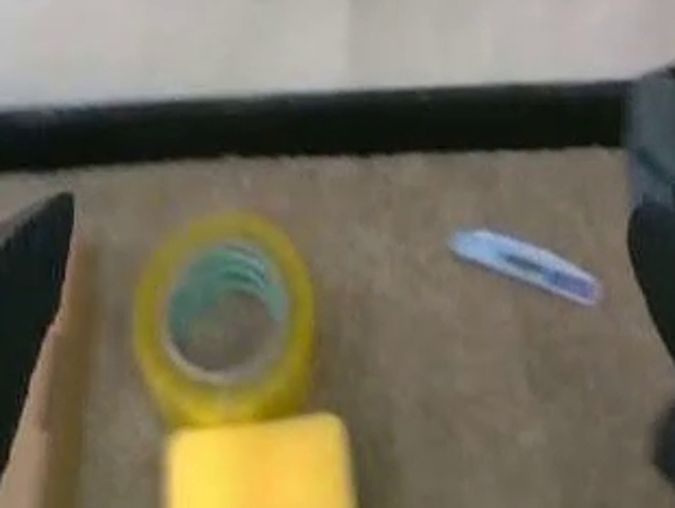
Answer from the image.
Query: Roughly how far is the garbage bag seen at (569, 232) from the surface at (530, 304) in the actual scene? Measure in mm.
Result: no garbage bag visible
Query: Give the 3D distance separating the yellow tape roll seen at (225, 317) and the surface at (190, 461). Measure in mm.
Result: 92 mm
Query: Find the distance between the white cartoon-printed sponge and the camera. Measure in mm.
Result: no white cartoon-printed sponge in view
